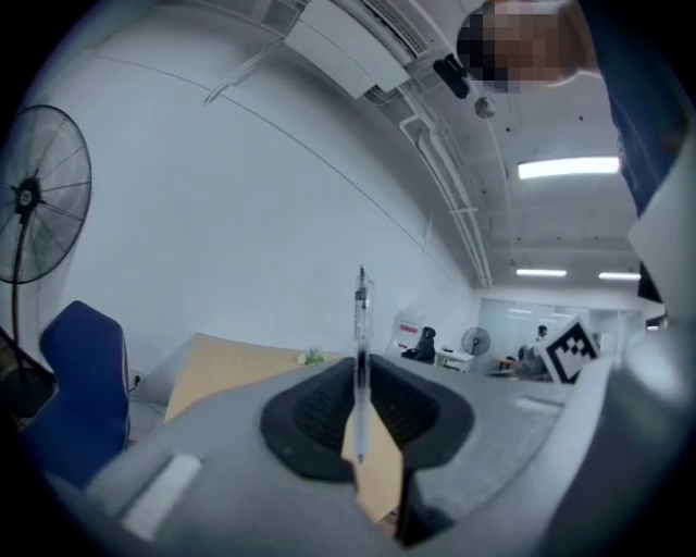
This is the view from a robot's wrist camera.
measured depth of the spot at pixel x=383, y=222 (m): 1.58
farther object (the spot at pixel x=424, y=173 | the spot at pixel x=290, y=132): spot at pixel x=424, y=173
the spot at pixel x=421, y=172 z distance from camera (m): 2.14
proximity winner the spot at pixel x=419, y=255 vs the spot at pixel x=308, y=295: spot at pixel x=308, y=295
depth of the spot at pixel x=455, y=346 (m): 3.49
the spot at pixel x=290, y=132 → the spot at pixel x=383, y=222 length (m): 1.12
